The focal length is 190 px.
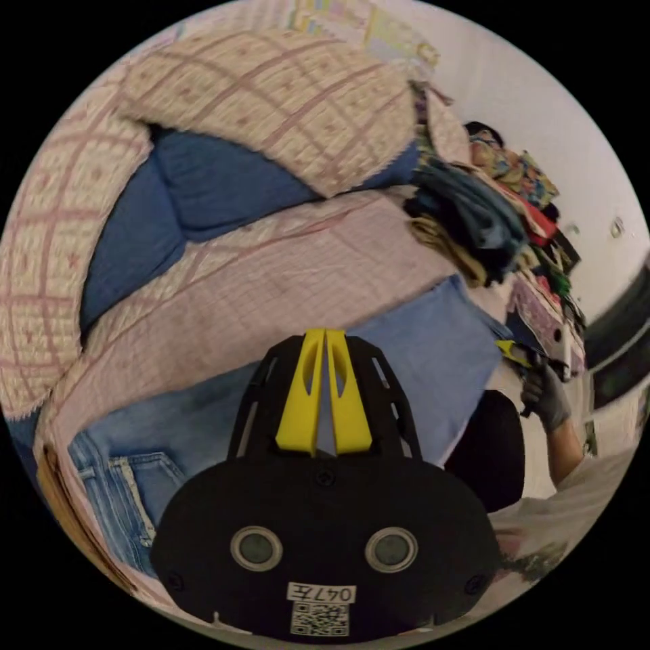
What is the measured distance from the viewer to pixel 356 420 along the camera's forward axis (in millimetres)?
69

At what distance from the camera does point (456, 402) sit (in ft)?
1.13

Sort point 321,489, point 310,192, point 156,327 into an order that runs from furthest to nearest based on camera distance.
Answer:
point 310,192 → point 156,327 → point 321,489

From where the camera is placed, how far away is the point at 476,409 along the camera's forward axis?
0.37m

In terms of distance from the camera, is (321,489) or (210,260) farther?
(210,260)

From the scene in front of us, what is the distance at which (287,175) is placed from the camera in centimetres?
43.9

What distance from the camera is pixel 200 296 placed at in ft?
1.25

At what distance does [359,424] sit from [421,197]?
89.2cm

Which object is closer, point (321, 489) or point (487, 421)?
point (321, 489)

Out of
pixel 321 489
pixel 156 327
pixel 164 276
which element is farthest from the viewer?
pixel 164 276

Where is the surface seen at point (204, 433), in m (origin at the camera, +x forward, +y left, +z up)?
(0.243, 0.197, -0.168)

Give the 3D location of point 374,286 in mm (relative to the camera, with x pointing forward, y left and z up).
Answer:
(470, -124, 111)

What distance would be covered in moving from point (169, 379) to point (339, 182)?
0.76 m

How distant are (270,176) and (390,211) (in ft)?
1.60

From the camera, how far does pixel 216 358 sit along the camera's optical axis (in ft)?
1.04

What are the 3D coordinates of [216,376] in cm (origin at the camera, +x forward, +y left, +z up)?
(28.7, 18.7, -8.0)

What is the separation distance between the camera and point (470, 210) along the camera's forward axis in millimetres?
471

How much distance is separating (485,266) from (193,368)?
3.086ft

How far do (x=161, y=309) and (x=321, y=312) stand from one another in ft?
1.28

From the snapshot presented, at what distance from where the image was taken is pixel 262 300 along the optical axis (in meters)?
0.40

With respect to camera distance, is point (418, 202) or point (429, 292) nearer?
point (429, 292)

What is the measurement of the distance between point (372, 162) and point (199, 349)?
845mm

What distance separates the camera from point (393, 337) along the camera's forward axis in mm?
388
